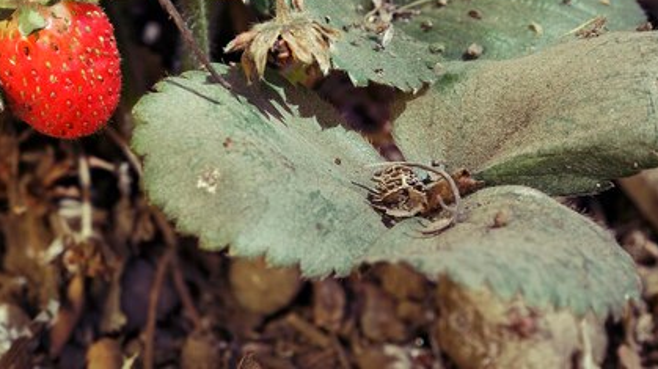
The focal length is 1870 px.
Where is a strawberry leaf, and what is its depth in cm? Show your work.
Pixel: (327, 212)
Edges: (138, 132), (633, 292)
Apparent size = √((633 − 138)² + (292 − 132)²) = 520 px
Physical size ≈ 9.2 cm
Distance = focal length × physical size / apparent size = 1870 × 9.2 / 520 = 33.1 cm
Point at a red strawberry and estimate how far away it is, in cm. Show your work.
Pixel: (60, 69)
Edges: (14, 16), (99, 127)
Apparent size = √((99 − 14)² + (127 − 16)²) = 140 px
Physical size ≈ 2.6 cm
Distance = focal length × physical size / apparent size = 1870 × 2.6 / 140 = 34.7 cm
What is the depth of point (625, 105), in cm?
34.8
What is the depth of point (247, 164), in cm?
33.4
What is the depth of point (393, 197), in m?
0.351
